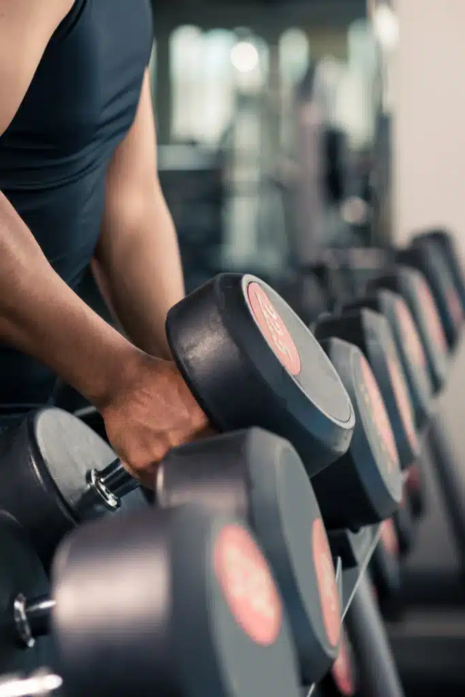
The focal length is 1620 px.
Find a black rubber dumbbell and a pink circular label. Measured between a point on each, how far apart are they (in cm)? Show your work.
Black rubber dumbbell: at (256, 368), depth ≈ 133.9 cm
Pink circular label: at (326, 583), depth ≈ 134.4 cm
Offset across the image ≈ 18.8 cm
Depth offset = 134.4 - 133.9 = 0.5 cm
Straight-line distance = sqrt(offset across the image^2 + depth offset^2) = sqrt(18.8^2 + 0.5^2) = 18.8 cm
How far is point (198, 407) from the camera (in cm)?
138.6
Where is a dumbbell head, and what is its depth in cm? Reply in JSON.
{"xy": [272, 521], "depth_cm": 124.3}
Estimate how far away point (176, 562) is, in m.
1.094
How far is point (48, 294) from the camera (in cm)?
147.2
